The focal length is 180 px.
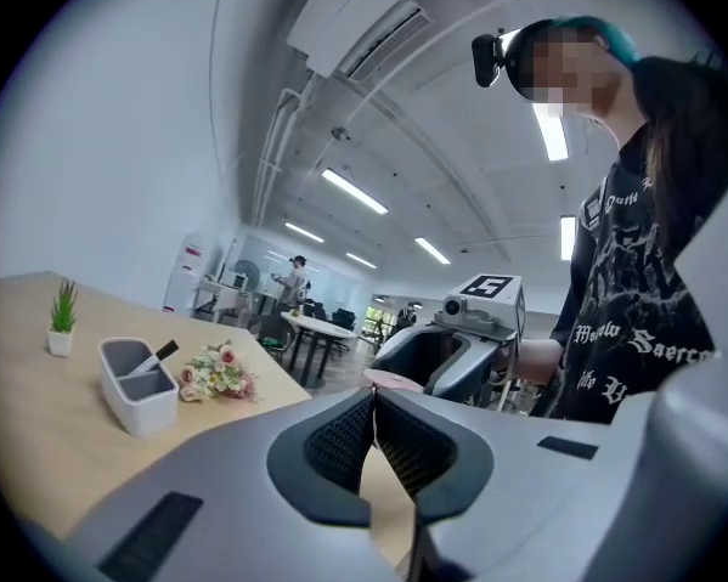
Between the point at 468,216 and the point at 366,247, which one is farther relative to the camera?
the point at 366,247

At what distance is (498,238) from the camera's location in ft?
11.192

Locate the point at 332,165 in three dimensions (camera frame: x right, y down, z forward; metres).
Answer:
(-0.675, -2.615, 3.403)

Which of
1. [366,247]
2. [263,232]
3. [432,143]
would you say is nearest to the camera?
[432,143]

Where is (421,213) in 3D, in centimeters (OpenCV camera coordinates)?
(135.7, -188.1, 410.5)

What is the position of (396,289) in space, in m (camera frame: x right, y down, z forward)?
(1.084, -0.041, 5.994)

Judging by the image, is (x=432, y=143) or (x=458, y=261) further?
(x=458, y=261)

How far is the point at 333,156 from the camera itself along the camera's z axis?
123.32 inches

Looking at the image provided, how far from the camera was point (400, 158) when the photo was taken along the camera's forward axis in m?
2.747

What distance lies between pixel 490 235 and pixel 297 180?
473.5cm

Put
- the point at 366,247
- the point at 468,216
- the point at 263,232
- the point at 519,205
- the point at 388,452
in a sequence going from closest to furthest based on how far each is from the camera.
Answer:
the point at 388,452 < the point at 519,205 < the point at 468,216 < the point at 263,232 < the point at 366,247

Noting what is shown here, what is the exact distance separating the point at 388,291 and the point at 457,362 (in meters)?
6.025

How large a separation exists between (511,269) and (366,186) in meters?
4.266

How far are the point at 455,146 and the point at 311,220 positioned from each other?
4.668 meters

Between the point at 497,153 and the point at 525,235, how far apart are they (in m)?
2.038

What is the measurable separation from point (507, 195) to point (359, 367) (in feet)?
13.748

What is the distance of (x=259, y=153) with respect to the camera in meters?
2.736

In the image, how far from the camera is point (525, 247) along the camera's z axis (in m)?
3.349

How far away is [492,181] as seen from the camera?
2260 mm

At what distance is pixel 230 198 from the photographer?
2904mm

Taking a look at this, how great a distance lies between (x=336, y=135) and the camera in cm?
180.4

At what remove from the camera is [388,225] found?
200.92 inches

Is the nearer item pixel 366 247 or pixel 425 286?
pixel 425 286
